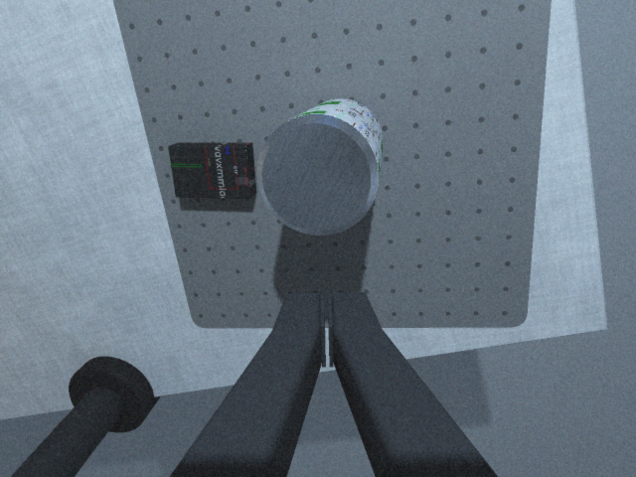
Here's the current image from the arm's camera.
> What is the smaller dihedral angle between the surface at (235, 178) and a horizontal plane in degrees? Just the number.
0
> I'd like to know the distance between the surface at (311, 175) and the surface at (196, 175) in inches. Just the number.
6
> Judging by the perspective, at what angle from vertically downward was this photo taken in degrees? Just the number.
24
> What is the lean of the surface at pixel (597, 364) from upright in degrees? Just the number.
90
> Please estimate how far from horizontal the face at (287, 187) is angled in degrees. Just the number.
0
